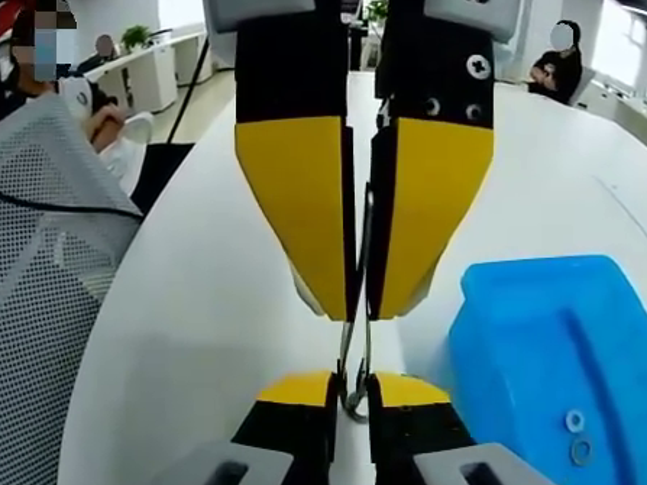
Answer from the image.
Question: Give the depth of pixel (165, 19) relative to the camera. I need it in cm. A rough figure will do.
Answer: Maybe 317cm.

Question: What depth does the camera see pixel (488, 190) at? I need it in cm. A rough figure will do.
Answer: About 28cm.

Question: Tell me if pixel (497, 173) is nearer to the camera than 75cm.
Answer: Yes.

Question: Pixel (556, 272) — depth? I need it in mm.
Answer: The depth is 136mm.

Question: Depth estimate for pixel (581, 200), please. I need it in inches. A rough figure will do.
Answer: About 11in from the camera.

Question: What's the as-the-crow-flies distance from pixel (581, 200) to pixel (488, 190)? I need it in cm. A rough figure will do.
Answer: About 14cm apart.

